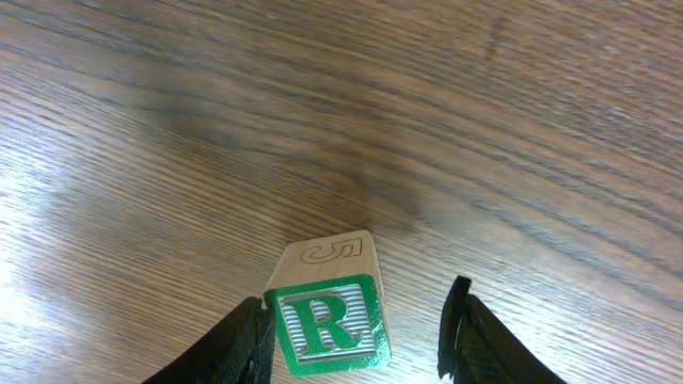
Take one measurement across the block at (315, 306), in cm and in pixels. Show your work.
Actual size ≈ 2.7 cm
Edge pixels: (277, 313), (382, 296)
Size in the image = √((382 − 277)² + (313 − 296)²) = 106 px
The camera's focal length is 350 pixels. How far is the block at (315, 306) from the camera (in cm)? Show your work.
Depth = focal length × actual size / size in the image = 350 × 2.7 / 106 = 8.9 cm
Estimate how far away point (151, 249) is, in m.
0.13
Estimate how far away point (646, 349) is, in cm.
12.3
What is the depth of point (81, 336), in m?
0.14
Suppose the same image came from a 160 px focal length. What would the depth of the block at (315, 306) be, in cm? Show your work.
Depth = focal length × actual size / size in the image = 160 × 2.7 / 106 = 4.1 cm
